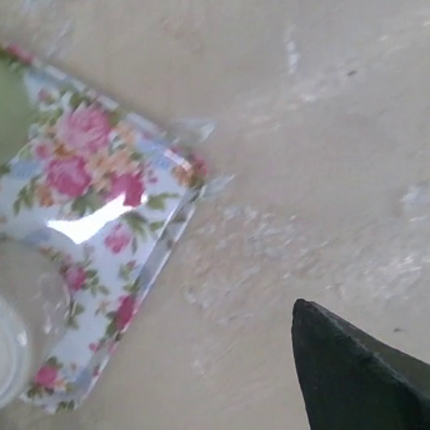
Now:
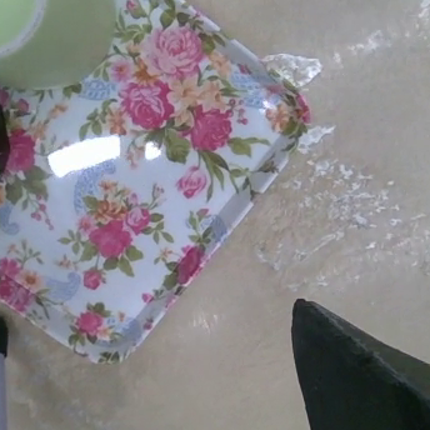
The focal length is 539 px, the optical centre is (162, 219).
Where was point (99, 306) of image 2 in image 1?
[52, 360]
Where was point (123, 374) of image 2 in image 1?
[83, 421]
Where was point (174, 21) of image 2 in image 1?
[81, 103]
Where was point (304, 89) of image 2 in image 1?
[201, 146]
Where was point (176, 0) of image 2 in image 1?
[78, 86]
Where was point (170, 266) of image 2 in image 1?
[110, 316]
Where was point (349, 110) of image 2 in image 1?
[244, 159]
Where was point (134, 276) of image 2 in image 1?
[79, 329]
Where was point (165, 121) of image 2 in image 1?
[86, 189]
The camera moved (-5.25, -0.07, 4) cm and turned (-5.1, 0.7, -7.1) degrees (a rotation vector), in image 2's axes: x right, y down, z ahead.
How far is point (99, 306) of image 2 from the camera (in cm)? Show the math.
Same point in image 1: (52, 360)
Lens distortion: small
Without the rotation = (52, 360) rotated by (5.1, -0.7, 7.1) degrees = (34, 295)
Shift in x = 34 - 99 = -65 px
Pixels from centre = 34 - 162 = -128 px
Depth = (focal length * move right - pixels from centre * move ahead) / shift = (539 * (-5.25) - (-128) * 4) / (-65) = (-2829.75 - (-512)) / (-65) = -2317.75 / (-65) = 35.7 cm
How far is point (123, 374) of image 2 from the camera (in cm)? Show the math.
Same point in image 1: (83, 421)
Lens distortion: small
Without the rotation = (83, 421) rotated by (5.1, -0.7, 7.1) degrees = (58, 357)
Shift in x = 58 - 123 = -65 px
Pixels from centre = 58 - 162 = -104 px
Depth = (focal length * move right - pixels from centre * move ahead) / shift = (539 * (-5.25) - (-104) * 4) / (-65) = (-2829.75 - (-416)) / (-65) = -2413.75 / (-65) = 37.1 cm
